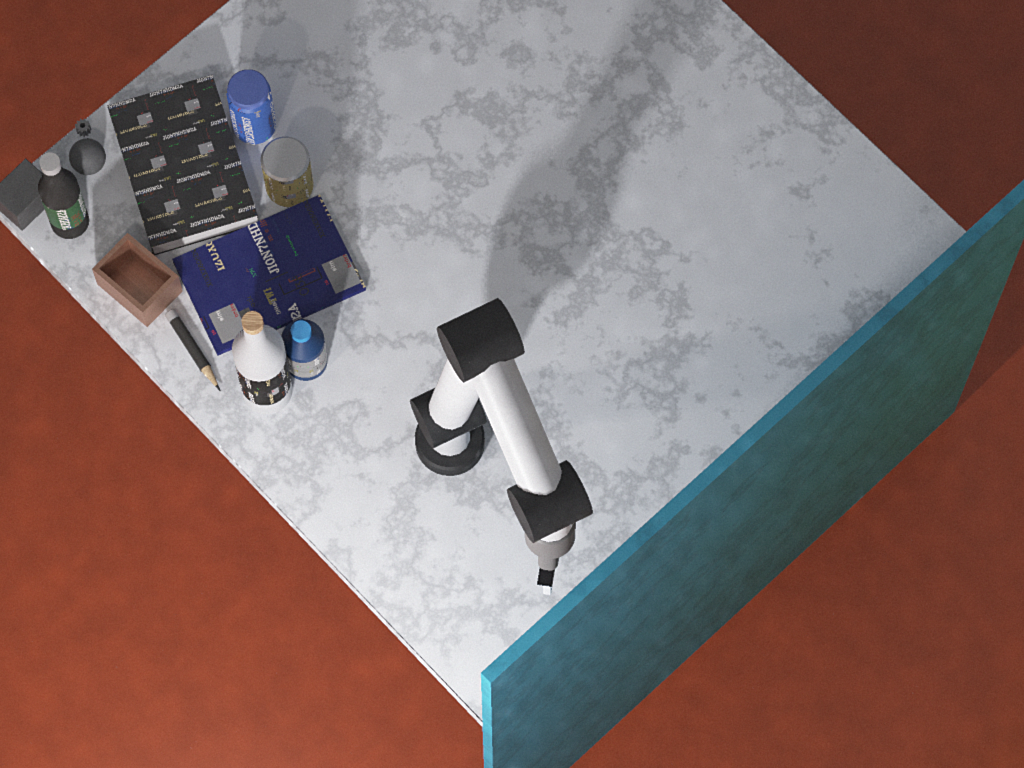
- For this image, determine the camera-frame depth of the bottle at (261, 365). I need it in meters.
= 4.70
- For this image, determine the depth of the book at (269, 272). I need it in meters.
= 4.95
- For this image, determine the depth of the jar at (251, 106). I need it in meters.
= 4.90
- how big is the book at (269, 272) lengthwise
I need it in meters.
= 0.25
